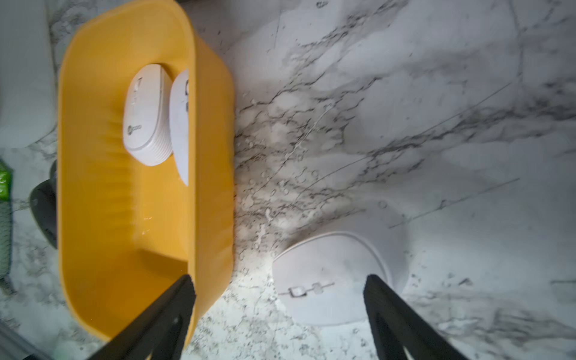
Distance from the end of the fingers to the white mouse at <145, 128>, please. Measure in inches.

7.4in

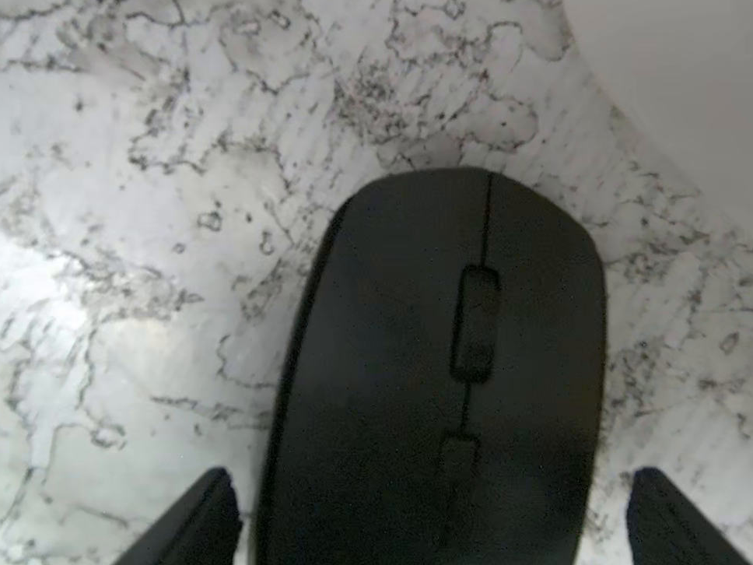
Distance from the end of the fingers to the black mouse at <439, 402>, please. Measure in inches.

0.8in

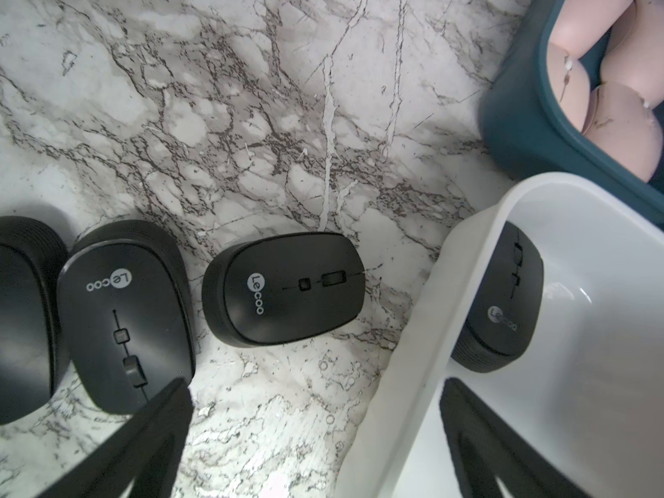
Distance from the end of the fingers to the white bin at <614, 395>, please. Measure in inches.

9.0in

